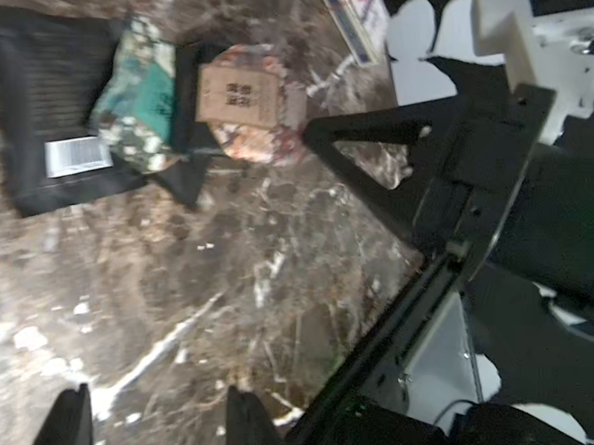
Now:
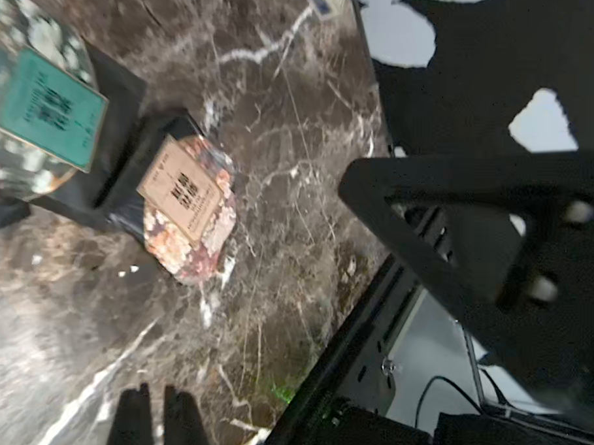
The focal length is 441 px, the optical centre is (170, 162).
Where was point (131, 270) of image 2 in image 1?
[207, 246]
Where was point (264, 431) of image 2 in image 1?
[298, 410]
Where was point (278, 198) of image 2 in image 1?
[318, 211]
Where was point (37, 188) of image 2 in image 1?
[152, 166]
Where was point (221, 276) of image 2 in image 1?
[272, 267]
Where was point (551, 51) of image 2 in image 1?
hidden
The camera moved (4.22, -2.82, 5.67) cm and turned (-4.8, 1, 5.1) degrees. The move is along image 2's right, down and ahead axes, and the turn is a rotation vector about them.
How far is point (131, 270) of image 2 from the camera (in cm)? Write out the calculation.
Same point in image 1: (207, 246)
Lens distortion: small, but non-square pixels can throw off triangulation
Estimated depth ≈ 22.8 cm
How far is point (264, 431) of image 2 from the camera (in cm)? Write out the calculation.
Same point in image 1: (298, 410)
Lens distortion: small, but non-square pixels can throw off triangulation
Estimated depth ≈ 28.8 cm
